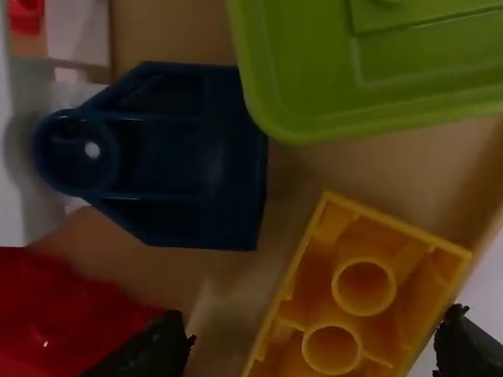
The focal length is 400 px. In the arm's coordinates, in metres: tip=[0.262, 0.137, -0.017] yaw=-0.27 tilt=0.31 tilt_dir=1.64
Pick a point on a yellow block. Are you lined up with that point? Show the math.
Yellow block: at (333, 344)
Spot straight below the gripper: (308, 334)
Error right in the image ≈ 0.007 m
Error up in the image ≈ 0.001 m
Image right, in the arm's axes = (cos(yaw), sin(yaw)) = (cos(-0.27), sin(-0.27)) = (0.964, -0.267)
Image up, in the arm's axes = (-sin(yaw), cos(yaw)) = (0.267, 0.964)
Move = error right × image right + error up × image up = 0.007 × (0.964, -0.267) + 0.001 × (0.267, 0.964) = (0.007, -0.001) m
New position = tip + move = (0.262, 0.137) + (0.007, -0.001) = (0.269, 0.136) m
Distance to move = √(0.007² + (-0.001)²) = 0.007 m
Lined up (within 0.02 m)? 0.007 < 0.02, so yes
